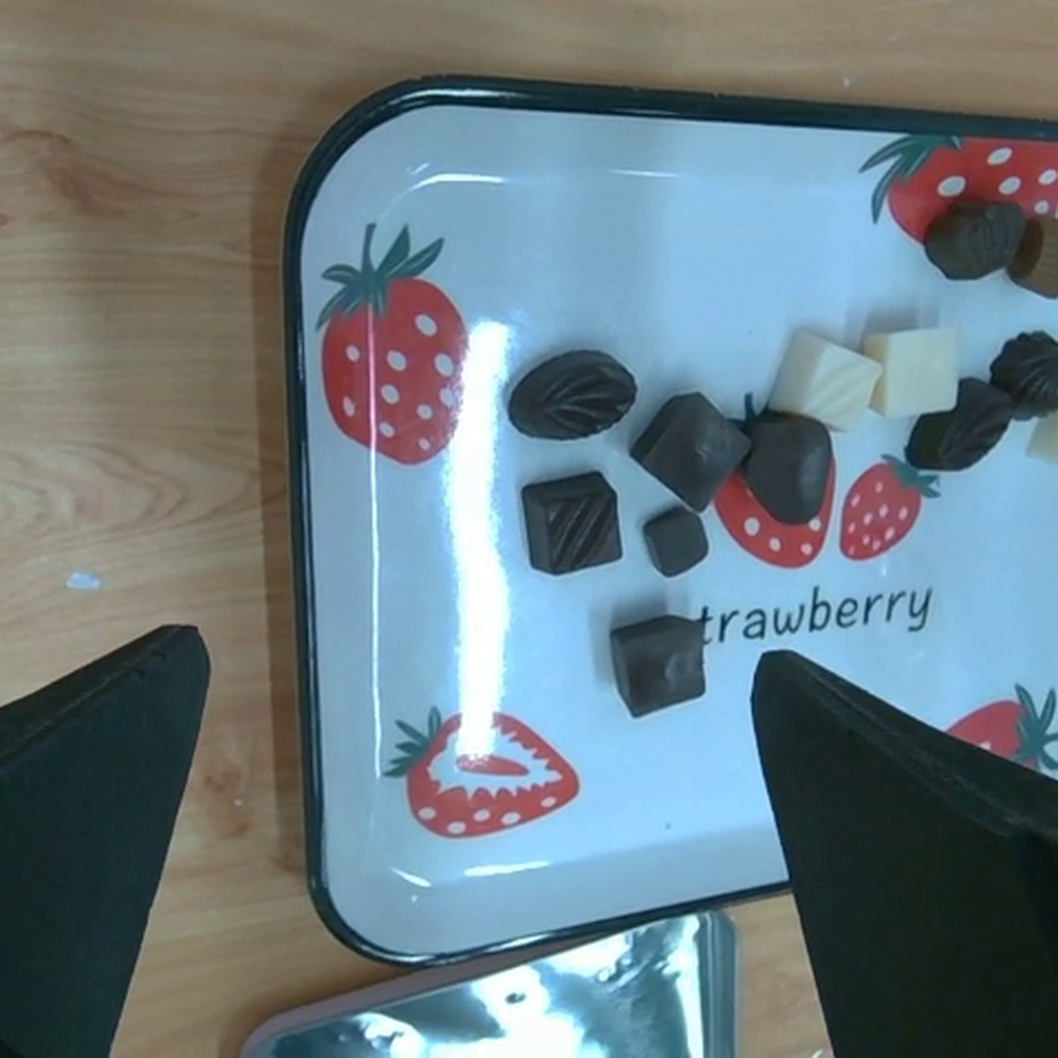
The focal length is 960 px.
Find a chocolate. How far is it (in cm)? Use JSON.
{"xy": [576, 395], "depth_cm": 26.7}
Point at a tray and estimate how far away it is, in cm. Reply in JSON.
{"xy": [640, 225], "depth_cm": 27.1}
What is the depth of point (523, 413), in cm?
27.2
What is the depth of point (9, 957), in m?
0.089
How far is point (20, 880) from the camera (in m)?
0.091
